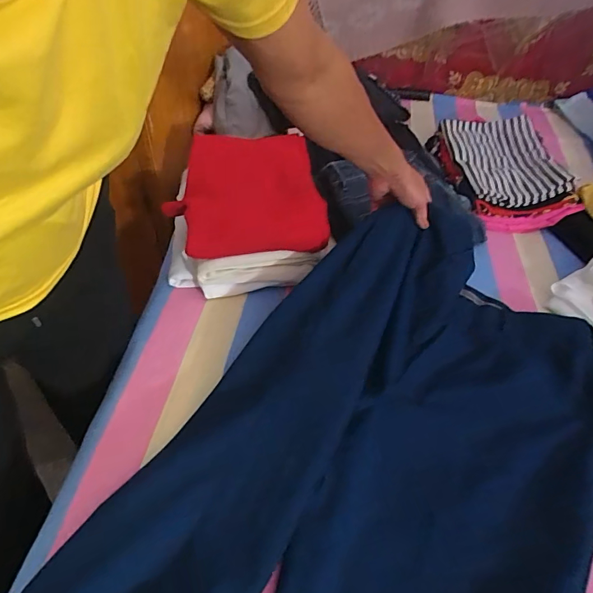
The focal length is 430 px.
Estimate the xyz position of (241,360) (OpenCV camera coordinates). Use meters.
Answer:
(-0.067, 0.078, 0.526)

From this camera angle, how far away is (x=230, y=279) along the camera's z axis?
0.61 metres

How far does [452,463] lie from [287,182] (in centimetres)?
43.8

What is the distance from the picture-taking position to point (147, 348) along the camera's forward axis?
1.912 ft

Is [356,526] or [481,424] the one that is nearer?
[356,526]

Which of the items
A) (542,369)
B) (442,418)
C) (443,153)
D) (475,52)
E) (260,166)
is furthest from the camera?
(475,52)

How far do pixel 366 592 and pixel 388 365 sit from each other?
0.24 meters

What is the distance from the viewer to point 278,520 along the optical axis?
1.369 ft

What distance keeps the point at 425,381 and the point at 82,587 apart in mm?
413

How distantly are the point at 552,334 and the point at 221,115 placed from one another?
674mm

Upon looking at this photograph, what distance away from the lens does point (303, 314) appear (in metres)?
0.54

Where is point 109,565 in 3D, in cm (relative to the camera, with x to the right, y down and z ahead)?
(-16.7, 24.1, 38.5)

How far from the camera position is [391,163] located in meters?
0.54

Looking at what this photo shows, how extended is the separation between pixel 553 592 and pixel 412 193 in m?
0.46

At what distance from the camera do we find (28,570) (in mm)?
403

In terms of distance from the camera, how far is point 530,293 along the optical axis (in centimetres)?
68.3

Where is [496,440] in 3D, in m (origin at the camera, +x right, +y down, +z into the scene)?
(0.234, 0.169, 0.505)

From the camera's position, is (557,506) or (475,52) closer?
(557,506)

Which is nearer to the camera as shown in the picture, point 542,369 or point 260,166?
point 542,369

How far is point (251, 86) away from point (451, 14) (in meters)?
0.45

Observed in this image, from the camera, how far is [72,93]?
0.713 feet

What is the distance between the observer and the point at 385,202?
0.59 meters

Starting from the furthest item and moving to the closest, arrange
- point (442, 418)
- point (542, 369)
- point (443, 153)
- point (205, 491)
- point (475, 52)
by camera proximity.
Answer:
point (475, 52) → point (443, 153) → point (542, 369) → point (442, 418) → point (205, 491)
